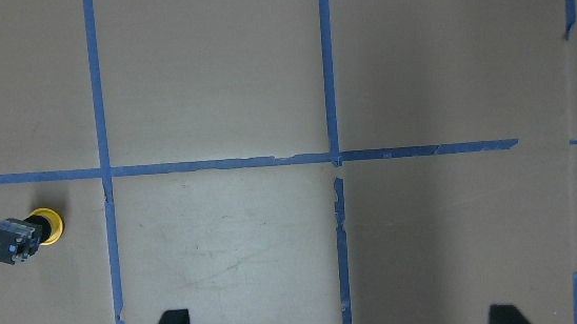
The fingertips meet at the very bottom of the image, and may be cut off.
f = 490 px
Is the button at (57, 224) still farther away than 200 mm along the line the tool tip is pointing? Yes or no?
yes
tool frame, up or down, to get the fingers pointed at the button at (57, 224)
down
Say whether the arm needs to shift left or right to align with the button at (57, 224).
left
